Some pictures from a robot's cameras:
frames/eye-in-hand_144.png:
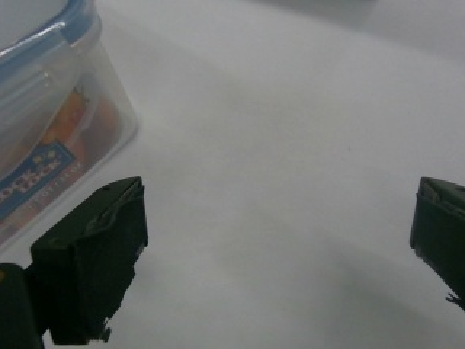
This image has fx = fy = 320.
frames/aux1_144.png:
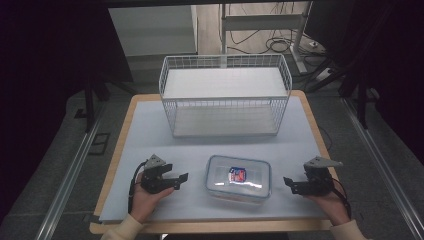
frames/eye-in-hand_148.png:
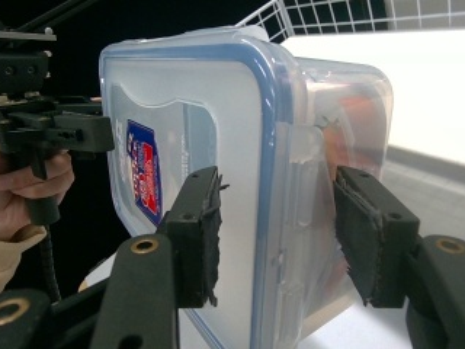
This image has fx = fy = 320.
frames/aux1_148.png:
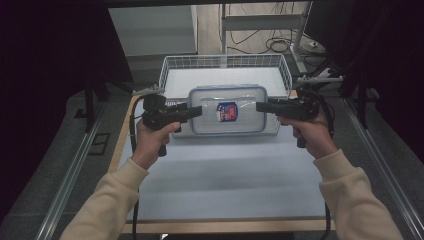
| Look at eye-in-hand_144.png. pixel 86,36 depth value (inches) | 4.4 |
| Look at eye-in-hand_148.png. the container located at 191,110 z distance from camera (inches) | 5.5 |
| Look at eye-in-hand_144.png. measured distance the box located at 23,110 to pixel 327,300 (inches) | 5.0 |
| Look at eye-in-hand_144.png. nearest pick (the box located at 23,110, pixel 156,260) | box located at 23,110 |
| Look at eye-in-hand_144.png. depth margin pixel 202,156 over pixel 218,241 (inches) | 0.8 |
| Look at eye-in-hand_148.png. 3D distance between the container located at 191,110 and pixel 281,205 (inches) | 2.8 |
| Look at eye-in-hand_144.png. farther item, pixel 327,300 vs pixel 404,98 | pixel 404,98 |
